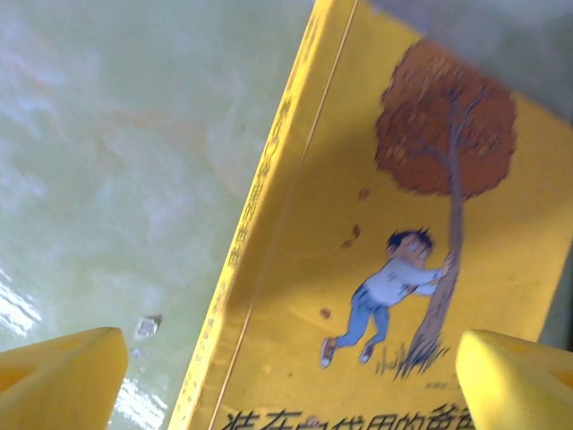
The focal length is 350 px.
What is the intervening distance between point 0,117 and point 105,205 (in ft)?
0.12

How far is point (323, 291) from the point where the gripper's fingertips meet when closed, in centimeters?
3.1

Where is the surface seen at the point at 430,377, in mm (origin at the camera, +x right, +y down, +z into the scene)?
(60, 68, 147)

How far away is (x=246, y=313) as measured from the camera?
11.5cm

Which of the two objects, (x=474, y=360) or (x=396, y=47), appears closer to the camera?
(x=474, y=360)

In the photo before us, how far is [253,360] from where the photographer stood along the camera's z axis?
0.389ft

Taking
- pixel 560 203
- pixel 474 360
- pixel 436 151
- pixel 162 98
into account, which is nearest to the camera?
pixel 474 360

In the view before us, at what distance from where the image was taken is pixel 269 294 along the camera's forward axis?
11.7cm

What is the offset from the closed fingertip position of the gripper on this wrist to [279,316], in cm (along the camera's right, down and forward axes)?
(-0.3, 0.5, 2.4)

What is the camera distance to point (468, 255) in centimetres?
14.3

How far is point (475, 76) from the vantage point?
133 millimetres

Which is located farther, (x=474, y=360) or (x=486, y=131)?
(x=486, y=131)

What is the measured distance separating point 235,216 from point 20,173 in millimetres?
64

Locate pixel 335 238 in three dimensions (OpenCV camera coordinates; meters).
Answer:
(0.017, 0.008, 0.123)

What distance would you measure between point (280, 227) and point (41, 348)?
7.0 cm

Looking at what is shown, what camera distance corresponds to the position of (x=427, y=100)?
0.13 meters

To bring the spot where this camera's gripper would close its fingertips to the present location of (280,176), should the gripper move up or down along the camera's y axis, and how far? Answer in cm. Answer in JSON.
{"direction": "up", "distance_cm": 4.2}

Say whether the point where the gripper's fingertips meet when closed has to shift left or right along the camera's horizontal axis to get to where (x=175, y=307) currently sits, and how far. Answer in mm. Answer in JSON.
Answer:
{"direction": "left", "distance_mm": 39}

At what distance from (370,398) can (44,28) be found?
16.5cm

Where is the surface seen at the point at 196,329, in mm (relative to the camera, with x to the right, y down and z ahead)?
(-32, 41, 125)

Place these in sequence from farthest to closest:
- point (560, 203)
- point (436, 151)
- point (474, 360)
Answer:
point (560, 203)
point (436, 151)
point (474, 360)

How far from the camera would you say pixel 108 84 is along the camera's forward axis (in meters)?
0.10

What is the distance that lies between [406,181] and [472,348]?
0.06 m

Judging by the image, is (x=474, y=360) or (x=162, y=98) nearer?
(x=474, y=360)

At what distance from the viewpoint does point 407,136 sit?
0.13m

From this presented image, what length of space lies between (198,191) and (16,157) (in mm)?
52

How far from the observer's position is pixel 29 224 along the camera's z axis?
0.337 feet
